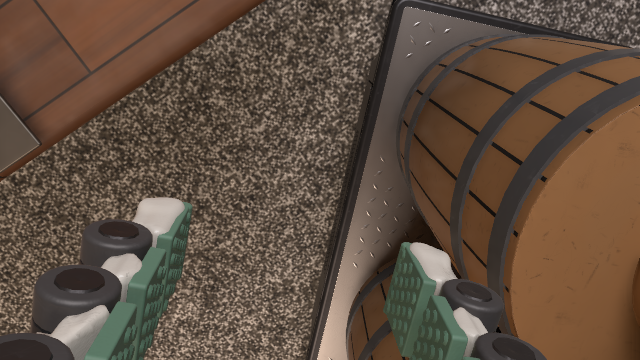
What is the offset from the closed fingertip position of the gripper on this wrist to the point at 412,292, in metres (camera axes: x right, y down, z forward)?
(0.030, 0.001, 0.001)

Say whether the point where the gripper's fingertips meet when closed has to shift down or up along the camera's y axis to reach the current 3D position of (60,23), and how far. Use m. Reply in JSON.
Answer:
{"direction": "up", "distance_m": 0.154}

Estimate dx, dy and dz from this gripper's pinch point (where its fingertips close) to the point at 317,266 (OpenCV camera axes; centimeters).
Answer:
(0.1, 17.1, 119.6)

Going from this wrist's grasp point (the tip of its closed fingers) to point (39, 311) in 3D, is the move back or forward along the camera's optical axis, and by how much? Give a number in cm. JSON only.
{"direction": "back", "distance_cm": 4.5}

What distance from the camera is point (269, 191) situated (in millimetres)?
1283

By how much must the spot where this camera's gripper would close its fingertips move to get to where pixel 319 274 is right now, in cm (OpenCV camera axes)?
(0.6, 19.0, 120.2)

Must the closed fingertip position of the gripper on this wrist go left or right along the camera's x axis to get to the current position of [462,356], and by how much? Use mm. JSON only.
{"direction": "right", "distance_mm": 36}

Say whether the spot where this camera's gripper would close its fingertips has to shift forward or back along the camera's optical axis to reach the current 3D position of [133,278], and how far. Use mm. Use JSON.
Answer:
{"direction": "back", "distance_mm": 33}

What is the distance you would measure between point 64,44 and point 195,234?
858 millimetres

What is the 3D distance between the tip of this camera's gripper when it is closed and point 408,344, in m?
0.032

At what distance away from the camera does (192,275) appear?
1332 millimetres

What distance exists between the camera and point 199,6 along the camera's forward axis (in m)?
0.477

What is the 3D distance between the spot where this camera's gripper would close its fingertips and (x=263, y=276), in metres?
1.217

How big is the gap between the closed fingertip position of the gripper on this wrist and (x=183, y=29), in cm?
38.2

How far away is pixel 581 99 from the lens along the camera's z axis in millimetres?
560

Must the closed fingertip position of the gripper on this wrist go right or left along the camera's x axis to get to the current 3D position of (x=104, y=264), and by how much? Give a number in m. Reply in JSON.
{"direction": "left", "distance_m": 0.037}

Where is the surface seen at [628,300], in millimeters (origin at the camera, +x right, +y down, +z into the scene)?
(295, 115, 559)

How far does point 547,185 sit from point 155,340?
1.104 m

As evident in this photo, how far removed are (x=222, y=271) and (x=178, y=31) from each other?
3.017 feet

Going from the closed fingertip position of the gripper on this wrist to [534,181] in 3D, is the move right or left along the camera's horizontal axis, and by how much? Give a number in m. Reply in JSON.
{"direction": "right", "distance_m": 0.202}
